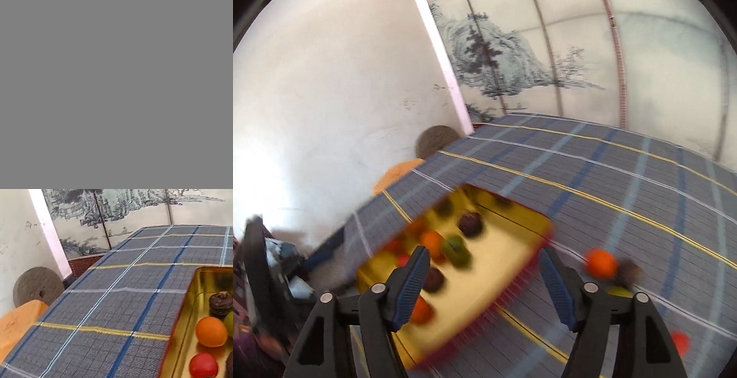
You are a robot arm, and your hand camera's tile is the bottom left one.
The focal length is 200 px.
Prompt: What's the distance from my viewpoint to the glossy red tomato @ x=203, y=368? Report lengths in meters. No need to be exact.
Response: approximately 0.16 meters

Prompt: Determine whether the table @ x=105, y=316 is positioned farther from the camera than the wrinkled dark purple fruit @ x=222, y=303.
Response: yes

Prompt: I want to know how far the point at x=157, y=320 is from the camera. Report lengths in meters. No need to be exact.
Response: approximately 0.29 meters

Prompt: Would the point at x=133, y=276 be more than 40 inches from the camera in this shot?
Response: no

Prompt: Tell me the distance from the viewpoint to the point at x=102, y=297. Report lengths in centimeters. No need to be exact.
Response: approximately 39 centimeters

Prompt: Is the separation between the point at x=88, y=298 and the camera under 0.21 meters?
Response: no

